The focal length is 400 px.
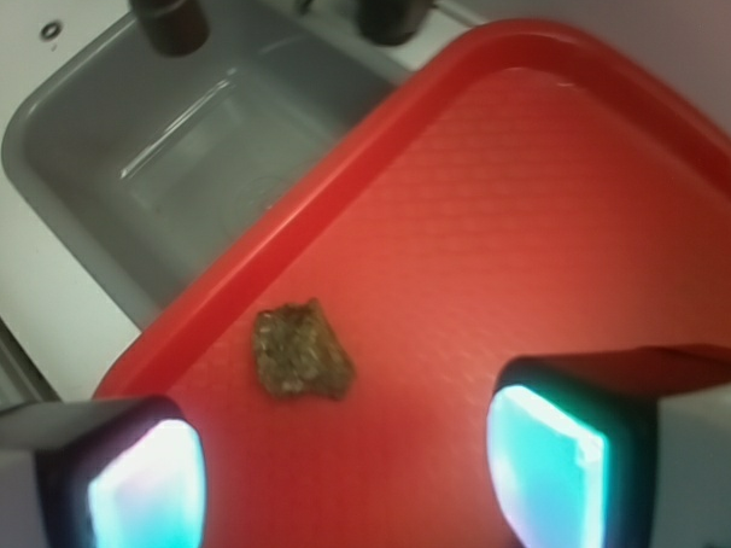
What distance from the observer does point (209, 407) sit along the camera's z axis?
14.4 centimetres

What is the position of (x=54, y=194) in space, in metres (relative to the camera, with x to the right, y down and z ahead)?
(-0.150, -0.039, 0.178)

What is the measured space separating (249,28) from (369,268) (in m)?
0.16

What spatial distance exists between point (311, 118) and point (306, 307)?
0.11 m

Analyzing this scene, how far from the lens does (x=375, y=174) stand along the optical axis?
0.568ft

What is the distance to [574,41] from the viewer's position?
18.3 cm

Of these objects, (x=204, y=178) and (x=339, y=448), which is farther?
(x=204, y=178)

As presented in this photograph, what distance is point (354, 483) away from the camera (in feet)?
0.45

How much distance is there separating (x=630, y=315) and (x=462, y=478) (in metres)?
0.09

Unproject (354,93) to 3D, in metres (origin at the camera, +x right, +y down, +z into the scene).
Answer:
(-0.006, -0.090, 0.197)

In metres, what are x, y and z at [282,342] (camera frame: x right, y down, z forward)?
(-0.027, 0.022, 0.129)

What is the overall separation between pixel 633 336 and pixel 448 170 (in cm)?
10.0

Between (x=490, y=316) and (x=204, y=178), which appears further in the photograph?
(x=204, y=178)

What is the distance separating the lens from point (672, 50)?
16.8cm

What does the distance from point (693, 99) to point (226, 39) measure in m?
0.24

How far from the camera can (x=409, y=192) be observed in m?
0.17

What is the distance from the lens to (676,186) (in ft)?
0.57

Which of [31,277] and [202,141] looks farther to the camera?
[202,141]

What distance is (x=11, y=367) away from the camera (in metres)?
0.15

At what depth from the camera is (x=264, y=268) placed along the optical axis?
0.507 feet

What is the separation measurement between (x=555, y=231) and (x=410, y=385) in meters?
0.09
